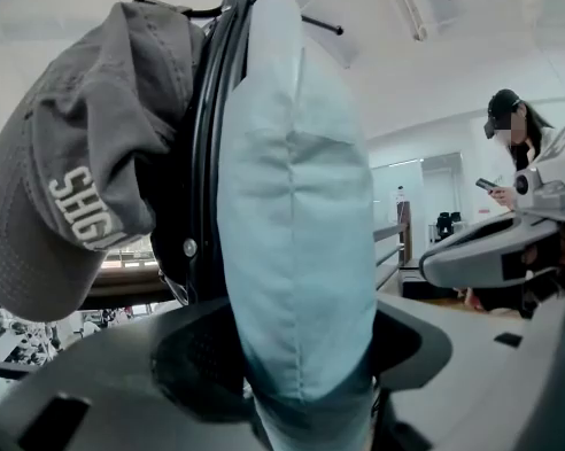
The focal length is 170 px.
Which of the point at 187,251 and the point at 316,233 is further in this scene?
the point at 187,251

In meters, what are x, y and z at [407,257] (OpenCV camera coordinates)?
(1.396, 0.400, 1.676)

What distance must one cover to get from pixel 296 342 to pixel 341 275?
36 mm

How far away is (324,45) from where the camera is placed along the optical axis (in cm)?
164.2

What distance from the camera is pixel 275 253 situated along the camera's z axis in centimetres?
6.9

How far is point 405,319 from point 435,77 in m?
2.755

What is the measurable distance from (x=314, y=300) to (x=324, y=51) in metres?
3.067

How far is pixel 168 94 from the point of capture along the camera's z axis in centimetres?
8.3

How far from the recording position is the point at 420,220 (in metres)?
2.976

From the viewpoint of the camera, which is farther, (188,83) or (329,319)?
(188,83)

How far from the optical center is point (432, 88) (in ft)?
4.042

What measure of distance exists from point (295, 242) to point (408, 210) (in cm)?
228.3

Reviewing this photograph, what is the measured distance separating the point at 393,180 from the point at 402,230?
2227mm

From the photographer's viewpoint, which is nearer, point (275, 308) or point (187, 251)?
point (275, 308)

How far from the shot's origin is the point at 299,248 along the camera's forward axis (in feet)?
0.220

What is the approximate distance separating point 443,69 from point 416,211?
2688mm

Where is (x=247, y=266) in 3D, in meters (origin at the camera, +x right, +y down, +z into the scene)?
(-0.015, 0.018, 0.073)

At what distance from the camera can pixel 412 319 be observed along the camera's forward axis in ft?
0.197

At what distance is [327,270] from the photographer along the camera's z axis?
0.223 ft

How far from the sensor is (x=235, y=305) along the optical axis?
0.081 metres

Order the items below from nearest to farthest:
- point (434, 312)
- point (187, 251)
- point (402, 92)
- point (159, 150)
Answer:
point (434, 312) → point (159, 150) → point (187, 251) → point (402, 92)

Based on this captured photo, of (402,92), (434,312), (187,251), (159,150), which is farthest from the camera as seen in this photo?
(402,92)

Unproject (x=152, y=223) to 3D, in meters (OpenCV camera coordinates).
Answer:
(-0.082, 0.000, 0.098)
